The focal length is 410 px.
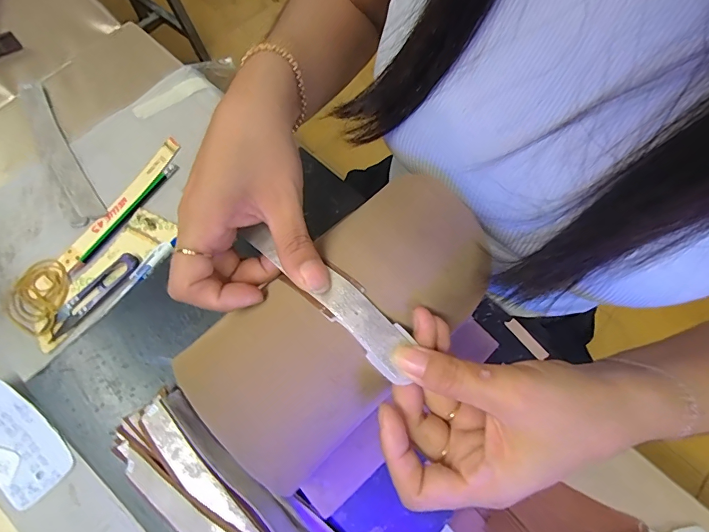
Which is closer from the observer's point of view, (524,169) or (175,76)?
(524,169)

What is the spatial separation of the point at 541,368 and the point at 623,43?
5.63 inches

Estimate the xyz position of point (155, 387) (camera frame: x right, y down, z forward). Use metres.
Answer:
(-0.155, 0.094, 0.317)

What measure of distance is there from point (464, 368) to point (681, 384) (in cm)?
11.5

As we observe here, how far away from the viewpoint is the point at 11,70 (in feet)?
1.577

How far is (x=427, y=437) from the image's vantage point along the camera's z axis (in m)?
0.207

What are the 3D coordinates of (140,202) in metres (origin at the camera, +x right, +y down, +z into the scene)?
(-0.219, -0.064, 0.417)

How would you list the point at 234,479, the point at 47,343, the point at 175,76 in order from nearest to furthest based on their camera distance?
the point at 234,479
the point at 47,343
the point at 175,76

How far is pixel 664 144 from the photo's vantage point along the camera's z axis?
6.79 inches

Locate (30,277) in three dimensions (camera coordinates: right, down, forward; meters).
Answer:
(-0.306, 0.011, 0.385)

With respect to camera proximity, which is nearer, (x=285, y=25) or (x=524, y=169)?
(x=524, y=169)

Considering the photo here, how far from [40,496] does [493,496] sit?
1.165ft

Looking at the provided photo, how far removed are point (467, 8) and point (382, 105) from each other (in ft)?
0.223

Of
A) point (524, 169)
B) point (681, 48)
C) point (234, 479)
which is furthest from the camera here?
point (234, 479)

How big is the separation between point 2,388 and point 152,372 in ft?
0.457

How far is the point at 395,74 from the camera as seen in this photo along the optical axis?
230 millimetres

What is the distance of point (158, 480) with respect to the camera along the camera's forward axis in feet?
0.896

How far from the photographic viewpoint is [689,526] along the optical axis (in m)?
0.340

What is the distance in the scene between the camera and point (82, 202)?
407mm

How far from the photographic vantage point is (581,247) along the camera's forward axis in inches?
7.89

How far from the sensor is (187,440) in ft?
0.922

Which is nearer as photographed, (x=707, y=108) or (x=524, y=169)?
(x=707, y=108)
